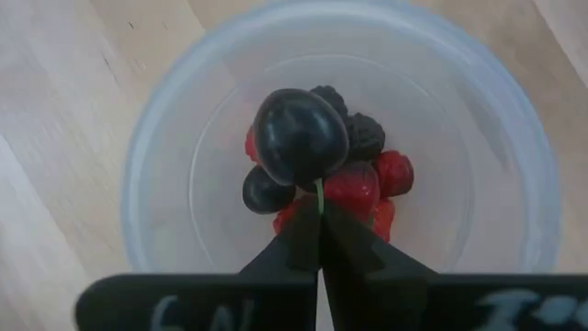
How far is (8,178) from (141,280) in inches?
8.60

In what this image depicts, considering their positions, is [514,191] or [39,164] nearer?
[514,191]

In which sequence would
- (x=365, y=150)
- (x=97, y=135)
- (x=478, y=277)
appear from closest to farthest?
(x=478, y=277), (x=365, y=150), (x=97, y=135)

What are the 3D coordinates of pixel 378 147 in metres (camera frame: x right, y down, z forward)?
(0.037, -0.007, 0.132)

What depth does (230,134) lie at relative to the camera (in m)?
0.162

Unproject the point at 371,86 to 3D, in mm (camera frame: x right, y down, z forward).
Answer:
(39, -39, 150)

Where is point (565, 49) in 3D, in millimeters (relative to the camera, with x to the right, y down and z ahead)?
(127, -54, 138)

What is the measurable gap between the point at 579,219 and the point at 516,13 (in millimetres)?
103

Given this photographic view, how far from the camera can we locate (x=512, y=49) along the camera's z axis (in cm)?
14.1

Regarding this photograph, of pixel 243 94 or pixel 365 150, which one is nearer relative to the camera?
pixel 365 150

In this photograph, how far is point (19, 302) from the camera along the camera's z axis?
7.31 inches

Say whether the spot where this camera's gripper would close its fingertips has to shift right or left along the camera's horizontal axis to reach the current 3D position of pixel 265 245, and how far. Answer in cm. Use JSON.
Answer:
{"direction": "left", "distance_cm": 2.7}

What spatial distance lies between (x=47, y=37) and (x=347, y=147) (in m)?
0.197

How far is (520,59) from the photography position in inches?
5.54

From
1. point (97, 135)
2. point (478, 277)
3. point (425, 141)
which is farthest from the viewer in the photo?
point (97, 135)

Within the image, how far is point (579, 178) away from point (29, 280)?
313 millimetres

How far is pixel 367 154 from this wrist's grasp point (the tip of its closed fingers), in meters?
0.037

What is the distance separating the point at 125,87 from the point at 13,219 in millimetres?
112

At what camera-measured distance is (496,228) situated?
147 millimetres

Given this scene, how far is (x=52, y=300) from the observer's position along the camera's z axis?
183 mm

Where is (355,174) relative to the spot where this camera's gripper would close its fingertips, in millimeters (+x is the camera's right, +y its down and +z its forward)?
(12, -15, 3)

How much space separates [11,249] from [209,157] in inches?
5.69

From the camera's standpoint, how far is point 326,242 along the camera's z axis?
0.280ft

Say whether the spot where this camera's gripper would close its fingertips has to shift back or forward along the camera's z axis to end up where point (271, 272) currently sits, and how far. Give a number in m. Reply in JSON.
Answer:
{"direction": "back", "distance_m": 0.051}

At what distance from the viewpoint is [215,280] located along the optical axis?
3.5 cm

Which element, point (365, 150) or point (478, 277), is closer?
point (478, 277)

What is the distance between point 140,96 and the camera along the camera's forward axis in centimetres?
16.8
